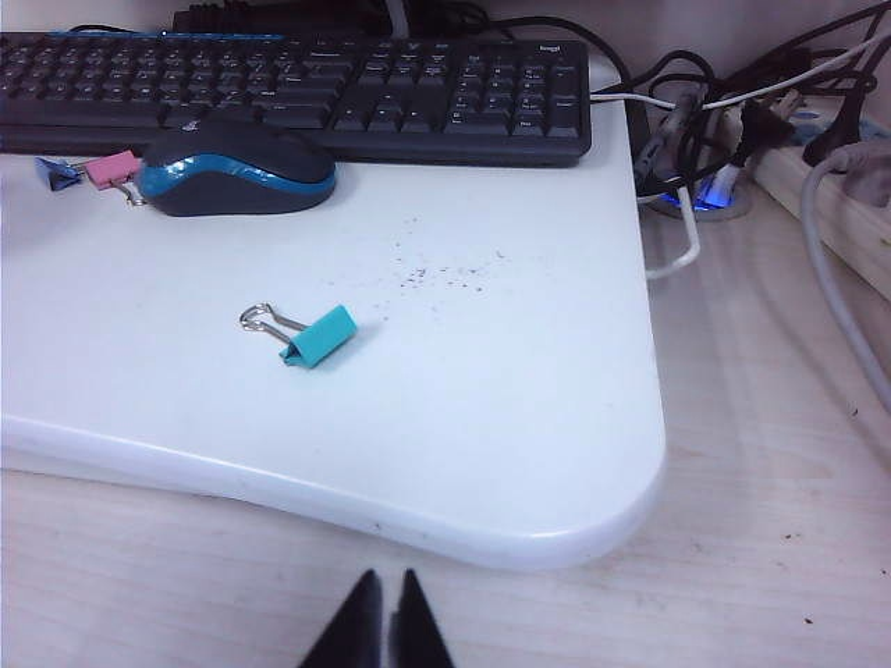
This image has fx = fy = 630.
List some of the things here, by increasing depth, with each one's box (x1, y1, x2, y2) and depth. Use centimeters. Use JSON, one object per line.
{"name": "teal binder clip", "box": [239, 303, 356, 369], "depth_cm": 22.8}
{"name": "black computer mouse", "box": [134, 120, 336, 216], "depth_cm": 30.4}
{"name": "white cable", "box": [646, 186, 700, 280], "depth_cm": 32.8}
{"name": "blue binder clip", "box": [35, 157, 85, 192], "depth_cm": 34.8}
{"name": "pink binder clip", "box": [84, 150, 146, 206], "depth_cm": 35.0}
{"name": "black keyboard", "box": [0, 32, 590, 166], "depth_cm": 39.6}
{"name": "black cable", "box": [796, 70, 878, 96], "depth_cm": 42.0}
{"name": "black cable", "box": [597, 50, 718, 93], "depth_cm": 50.5}
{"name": "black cable", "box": [480, 15, 631, 82], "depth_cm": 52.1}

